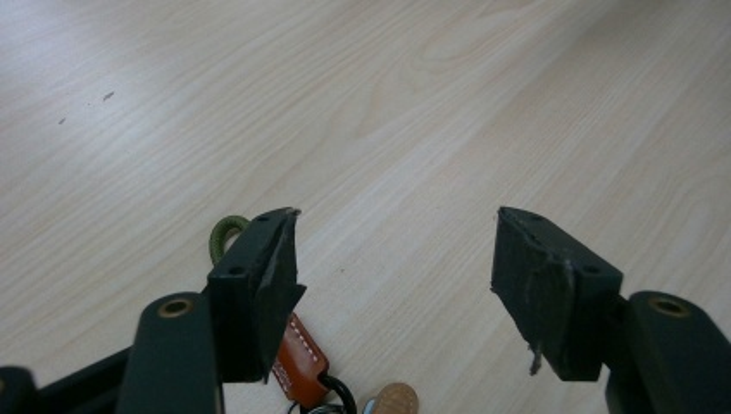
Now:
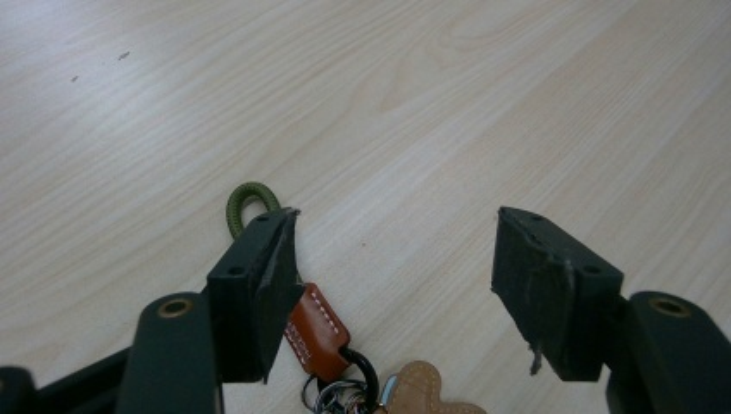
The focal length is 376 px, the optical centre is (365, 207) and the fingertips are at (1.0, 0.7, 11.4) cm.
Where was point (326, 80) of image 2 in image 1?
[303, 109]
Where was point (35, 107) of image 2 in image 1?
[24, 152]
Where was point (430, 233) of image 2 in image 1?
[406, 256]
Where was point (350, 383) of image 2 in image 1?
[331, 408]
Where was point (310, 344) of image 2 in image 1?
[291, 372]
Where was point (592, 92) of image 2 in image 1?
[560, 107]
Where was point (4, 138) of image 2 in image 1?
out of view
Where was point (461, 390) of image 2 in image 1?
[438, 410]
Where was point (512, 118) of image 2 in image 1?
[484, 137]
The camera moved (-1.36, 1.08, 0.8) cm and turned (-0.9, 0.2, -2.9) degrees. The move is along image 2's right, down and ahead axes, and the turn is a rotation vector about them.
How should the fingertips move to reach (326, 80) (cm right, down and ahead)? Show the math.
Match in image 1: (303, 109)
Lens distortion: small
Corrected for the turn = (303, 109) rotated by (0.9, -0.2, 2.9) degrees = (307, 100)
Disparity in y = 100 - 80 = 20 px
Pixels from centre = 100 - 207 = -107 px
Depth = (focal length · move down - pixels from centre · move ahead) / disparity = (376 · 1.08 - (-107) · 0.8) / 20 = (406.08 - (-85.6)) / 20 = 491.68 / 20 = 24.6 cm
Right of the camera = (x - centre x) · depth / focal length = (326 - 365) · 24.6 / 376 = -2.6 cm
Down from the camera = (y - centre y) · depth / focal length = (80 - 207) · 24.6 / 376 = -8.3 cm
From the fingertips = (right, down, depth) - fingertips = (-2.6, -8.3, 24.6) - (1.0, 0.7, 11.4) = (-3.6, -9.0, 13.2) cm
Would the fingertips close on that exact spot? no
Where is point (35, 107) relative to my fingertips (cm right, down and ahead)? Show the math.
Match in image 1: (24, 152)
Lens distortion: small
Corrected for the turn = (24, 152) rotated by (0.9, -0.2, 2.9) degrees = (24, 128)
Disparity in y = 128 - 107 = 21 px
Pixels from centre = 128 - 207 = -79 px
Depth = (focal length · move down - pixels from centre · move ahead) / disparity = (376 · 1.08 - (-79) · 0.8) / 21 = (406.08 - (-63.2)) / 21 = 469.28 / 21 = 22.3 cm
Right of the camera ≈ -19.8 cm
Down from the camera ≈ -6.0 cm
From the fingertips = (right, down, depth) - fingertips = (-19.8, -6.0, 22.3) - (1.0, 0.7, 11.4) = (-20.8, -6.7, 10.9) cm
Would the fingertips close on that exact spot? no
